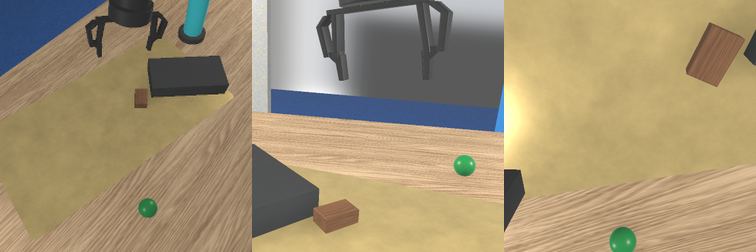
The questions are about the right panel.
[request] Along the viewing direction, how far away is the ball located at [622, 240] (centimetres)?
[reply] ~40.0 cm
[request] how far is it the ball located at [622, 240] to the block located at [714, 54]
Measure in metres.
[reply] ~0.293 m
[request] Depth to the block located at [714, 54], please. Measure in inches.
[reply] ~10.4 in
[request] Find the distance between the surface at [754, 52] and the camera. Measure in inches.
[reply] ~10.0 in
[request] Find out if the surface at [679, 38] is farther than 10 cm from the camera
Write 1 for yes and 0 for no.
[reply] 1
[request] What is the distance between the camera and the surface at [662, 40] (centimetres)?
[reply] ~28.7 cm
